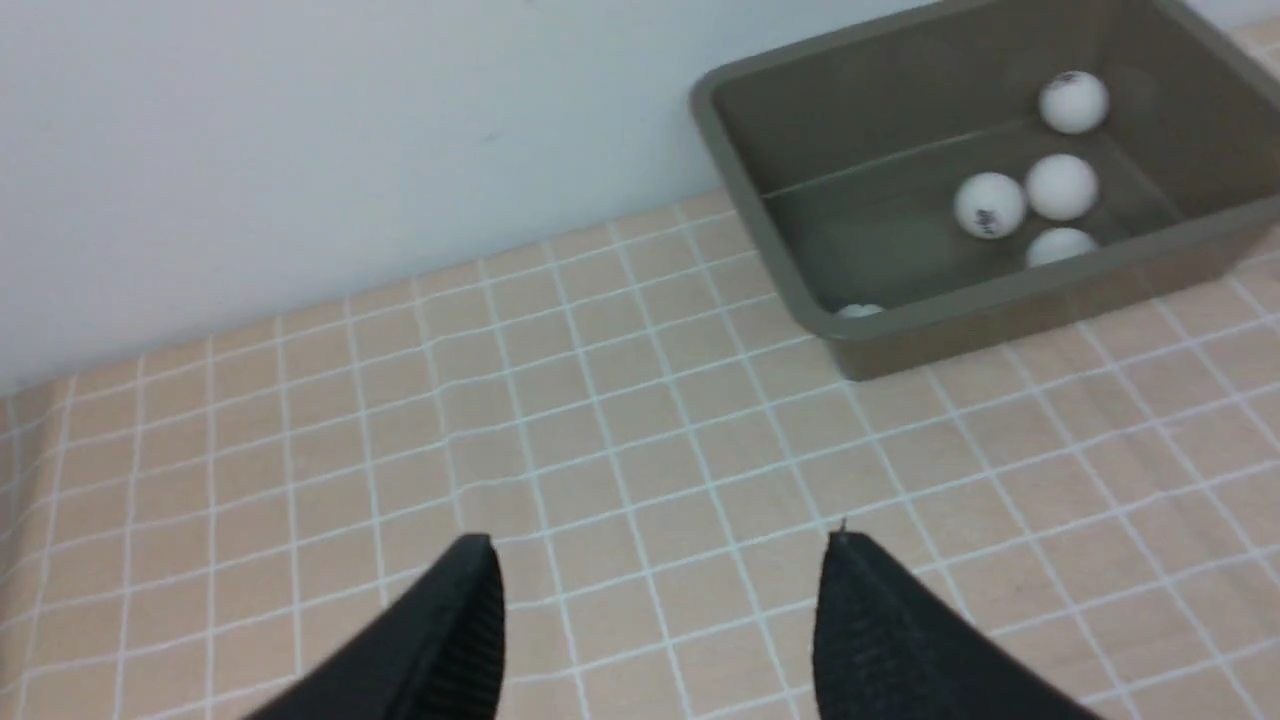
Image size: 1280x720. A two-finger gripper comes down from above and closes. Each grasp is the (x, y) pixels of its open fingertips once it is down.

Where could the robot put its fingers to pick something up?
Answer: [[944, 210], [1028, 237]]

